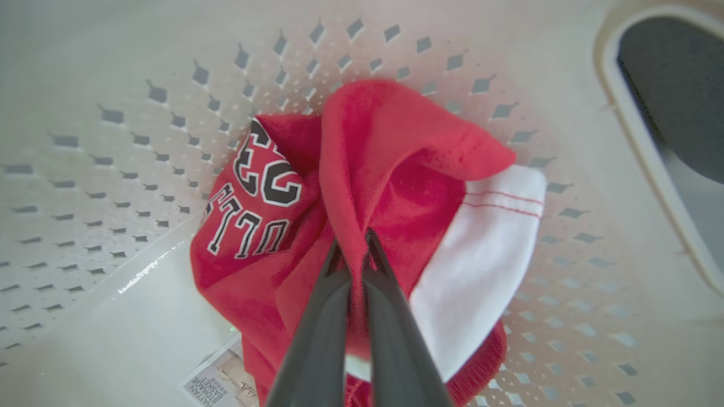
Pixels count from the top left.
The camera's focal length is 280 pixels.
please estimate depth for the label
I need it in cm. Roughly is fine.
roughly 18 cm
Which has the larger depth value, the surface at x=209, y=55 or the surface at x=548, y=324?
the surface at x=548, y=324
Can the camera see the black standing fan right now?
no
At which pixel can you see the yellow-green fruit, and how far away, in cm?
not found
